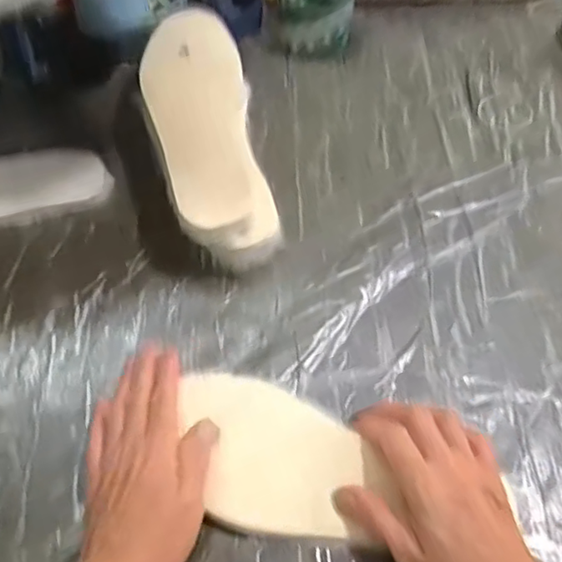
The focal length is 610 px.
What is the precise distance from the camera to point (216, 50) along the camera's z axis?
0.551 metres

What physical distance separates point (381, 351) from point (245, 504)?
154 mm

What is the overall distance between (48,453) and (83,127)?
30.6cm

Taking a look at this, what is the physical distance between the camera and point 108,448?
0.404 meters

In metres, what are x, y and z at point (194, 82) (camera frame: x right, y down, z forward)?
(-0.077, -0.177, 0.530)

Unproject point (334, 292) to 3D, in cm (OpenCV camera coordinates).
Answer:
(4.4, 0.9, 50.3)

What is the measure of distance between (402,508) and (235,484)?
11.0cm

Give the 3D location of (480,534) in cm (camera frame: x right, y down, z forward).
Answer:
(11.3, 14.3, 36.0)

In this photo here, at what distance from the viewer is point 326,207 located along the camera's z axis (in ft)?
1.802

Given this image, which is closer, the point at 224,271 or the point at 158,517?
the point at 158,517

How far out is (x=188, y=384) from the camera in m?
0.436

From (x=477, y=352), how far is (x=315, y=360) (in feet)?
0.416

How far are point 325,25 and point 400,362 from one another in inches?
14.11

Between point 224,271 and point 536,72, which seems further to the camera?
point 536,72

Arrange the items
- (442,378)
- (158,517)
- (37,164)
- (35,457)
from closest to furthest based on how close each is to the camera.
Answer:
(158,517) < (35,457) < (442,378) < (37,164)

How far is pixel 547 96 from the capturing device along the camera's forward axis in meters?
0.621

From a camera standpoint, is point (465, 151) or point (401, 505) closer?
point (401, 505)

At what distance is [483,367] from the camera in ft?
1.569

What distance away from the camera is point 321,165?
0.570 metres

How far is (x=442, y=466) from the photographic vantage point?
1.267 ft

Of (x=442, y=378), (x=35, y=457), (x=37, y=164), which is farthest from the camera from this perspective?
(x=37, y=164)

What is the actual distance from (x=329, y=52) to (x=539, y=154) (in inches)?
9.23

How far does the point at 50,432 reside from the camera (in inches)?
17.13
